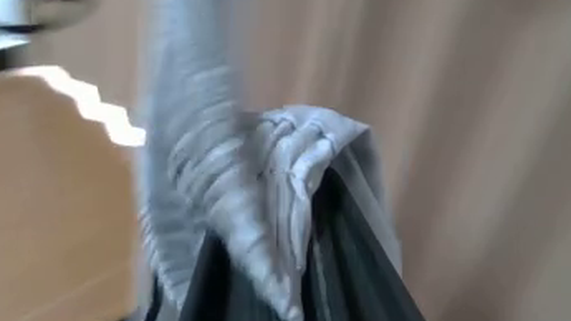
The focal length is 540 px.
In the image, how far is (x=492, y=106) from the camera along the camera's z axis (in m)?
0.873

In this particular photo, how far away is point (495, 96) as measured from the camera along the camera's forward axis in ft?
2.833

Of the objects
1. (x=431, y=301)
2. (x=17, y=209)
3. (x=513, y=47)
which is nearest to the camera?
(x=513, y=47)

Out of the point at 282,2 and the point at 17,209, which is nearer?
the point at 282,2

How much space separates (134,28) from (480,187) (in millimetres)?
949

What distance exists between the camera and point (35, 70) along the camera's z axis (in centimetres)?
194.7

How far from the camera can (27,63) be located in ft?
6.457

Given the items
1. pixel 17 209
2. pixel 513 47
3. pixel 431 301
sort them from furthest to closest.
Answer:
pixel 17 209 → pixel 431 301 → pixel 513 47

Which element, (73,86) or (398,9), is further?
(73,86)

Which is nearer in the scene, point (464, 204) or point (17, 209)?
point (464, 204)

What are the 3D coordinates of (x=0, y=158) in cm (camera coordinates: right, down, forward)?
(-89.9, -0.8, 164.4)

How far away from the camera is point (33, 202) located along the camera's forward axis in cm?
150.7

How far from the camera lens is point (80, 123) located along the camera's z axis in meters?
1.831

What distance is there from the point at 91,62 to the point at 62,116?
32.4 cm

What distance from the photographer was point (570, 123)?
814mm

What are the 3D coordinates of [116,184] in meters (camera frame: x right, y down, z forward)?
(-0.514, 0.075, 1.615)

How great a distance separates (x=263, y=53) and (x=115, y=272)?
68.1 centimetres

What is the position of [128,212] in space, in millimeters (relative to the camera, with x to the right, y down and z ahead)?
(-452, 152, 1522)

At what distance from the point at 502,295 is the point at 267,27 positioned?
0.678 m

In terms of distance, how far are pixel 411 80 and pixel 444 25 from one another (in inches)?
4.14

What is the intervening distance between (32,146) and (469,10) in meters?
1.401

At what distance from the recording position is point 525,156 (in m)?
0.864

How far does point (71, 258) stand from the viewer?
4.479ft
